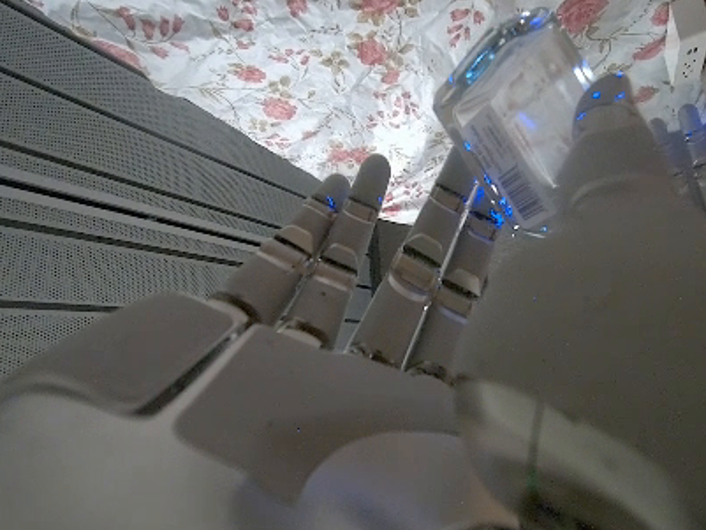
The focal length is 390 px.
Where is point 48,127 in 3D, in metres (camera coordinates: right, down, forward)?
(-0.910, -0.386, 1.282)

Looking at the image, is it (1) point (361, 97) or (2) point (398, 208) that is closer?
(1) point (361, 97)

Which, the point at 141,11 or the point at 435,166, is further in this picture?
the point at 435,166

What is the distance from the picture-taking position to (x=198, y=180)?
164.6 cm

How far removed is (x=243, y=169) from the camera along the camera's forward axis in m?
1.847

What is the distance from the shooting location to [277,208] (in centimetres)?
198.4

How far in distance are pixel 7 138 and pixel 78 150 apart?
16.5 cm

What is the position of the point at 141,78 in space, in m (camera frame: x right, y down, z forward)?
(-0.772, -0.642, 1.535)

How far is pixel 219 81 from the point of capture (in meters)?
0.712

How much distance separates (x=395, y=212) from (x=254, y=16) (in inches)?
26.49

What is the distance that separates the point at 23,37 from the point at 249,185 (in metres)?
0.826

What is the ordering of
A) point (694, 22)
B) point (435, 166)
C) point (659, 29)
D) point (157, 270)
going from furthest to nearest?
point (157, 270) > point (435, 166) > point (659, 29) > point (694, 22)

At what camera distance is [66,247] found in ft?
4.154

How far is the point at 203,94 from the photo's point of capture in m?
0.744

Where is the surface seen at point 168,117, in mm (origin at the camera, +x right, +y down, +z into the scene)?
(-703, -531, 1592)

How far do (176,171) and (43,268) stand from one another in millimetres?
546

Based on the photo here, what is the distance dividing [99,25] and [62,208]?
863mm

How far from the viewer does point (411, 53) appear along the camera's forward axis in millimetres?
622

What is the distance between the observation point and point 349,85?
69.8 centimetres

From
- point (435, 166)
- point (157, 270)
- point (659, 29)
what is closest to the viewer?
point (659, 29)

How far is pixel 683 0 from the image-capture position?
1.883 feet

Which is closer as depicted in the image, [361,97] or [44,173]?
[361,97]

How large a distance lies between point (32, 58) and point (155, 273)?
684mm
